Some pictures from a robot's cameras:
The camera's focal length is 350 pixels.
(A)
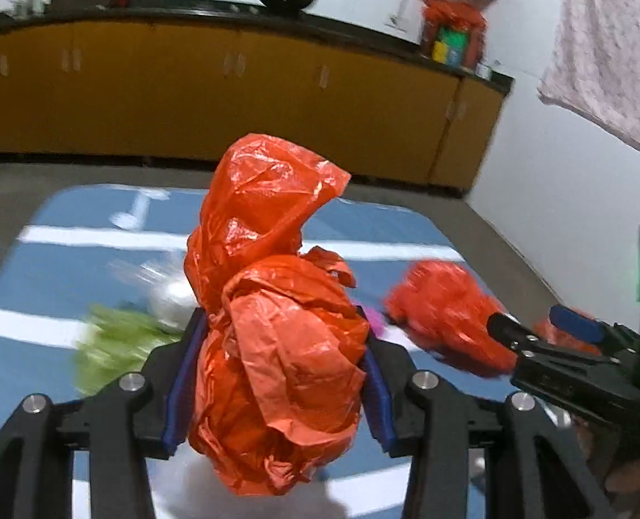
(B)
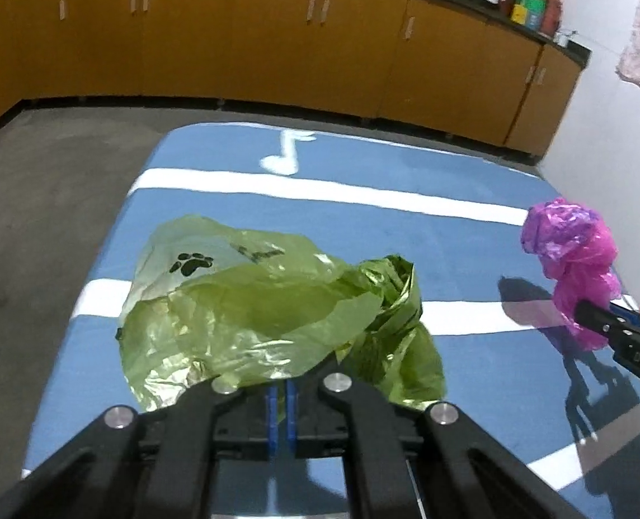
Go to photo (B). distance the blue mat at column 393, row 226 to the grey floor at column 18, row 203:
1189 millimeters.
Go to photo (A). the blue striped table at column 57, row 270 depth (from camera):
253 millimeters.
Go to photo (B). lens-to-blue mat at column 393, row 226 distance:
289 millimeters.
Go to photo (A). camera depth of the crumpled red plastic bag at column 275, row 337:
84 millimeters.
